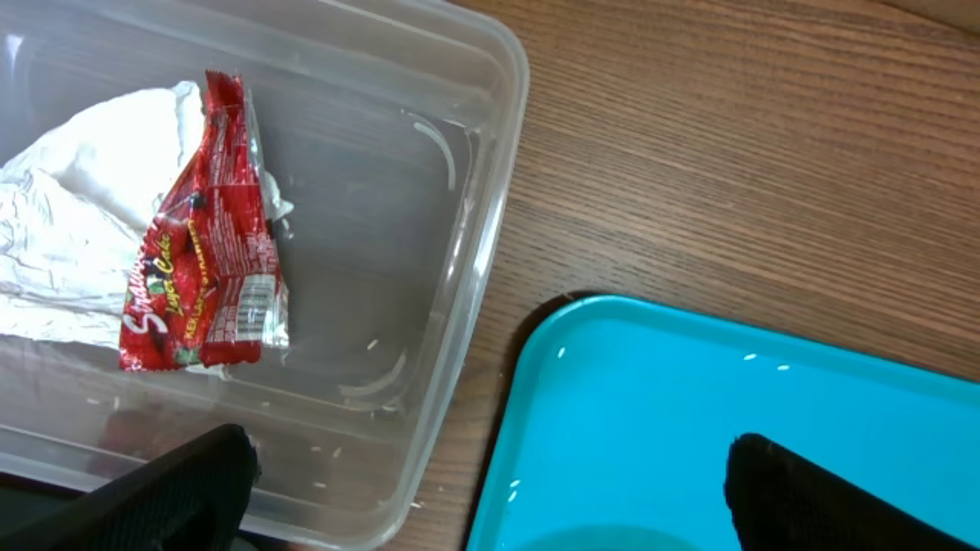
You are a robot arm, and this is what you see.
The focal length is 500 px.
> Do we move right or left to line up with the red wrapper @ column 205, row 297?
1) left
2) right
1
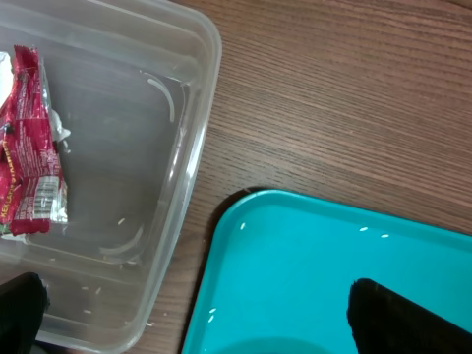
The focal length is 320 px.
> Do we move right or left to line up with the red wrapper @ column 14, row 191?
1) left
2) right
1
